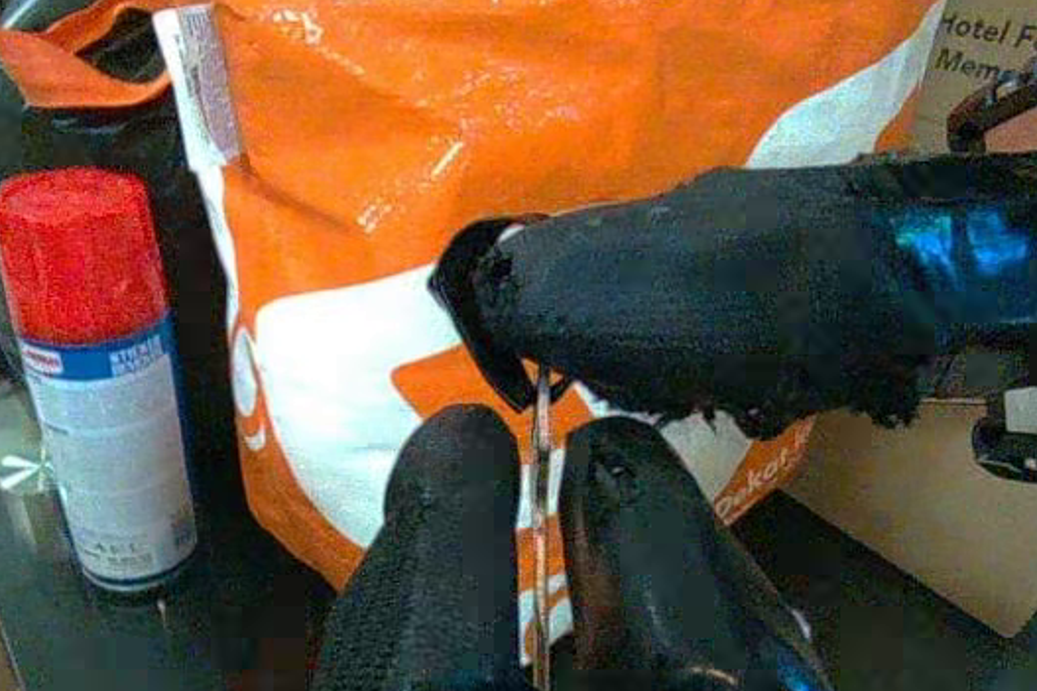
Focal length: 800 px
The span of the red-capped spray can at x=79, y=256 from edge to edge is 6 cm.
